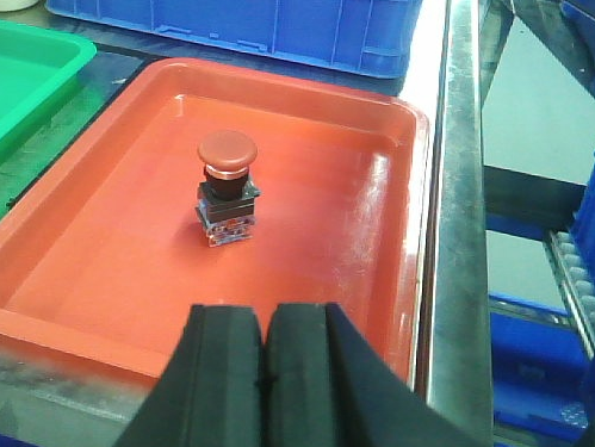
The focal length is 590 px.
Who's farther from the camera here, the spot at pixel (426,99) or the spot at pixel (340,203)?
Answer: The spot at pixel (426,99) is the farther one.
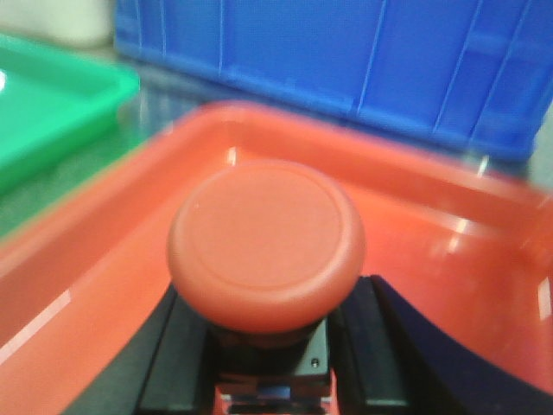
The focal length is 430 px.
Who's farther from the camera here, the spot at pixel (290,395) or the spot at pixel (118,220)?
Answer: The spot at pixel (118,220) is the farther one.
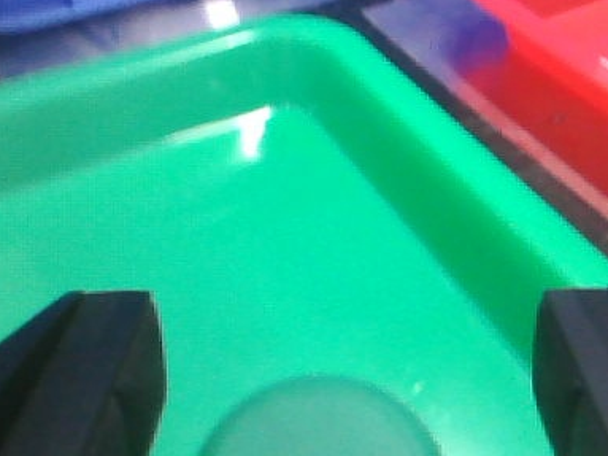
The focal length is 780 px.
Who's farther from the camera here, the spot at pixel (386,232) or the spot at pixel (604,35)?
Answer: The spot at pixel (604,35) is the farther one.
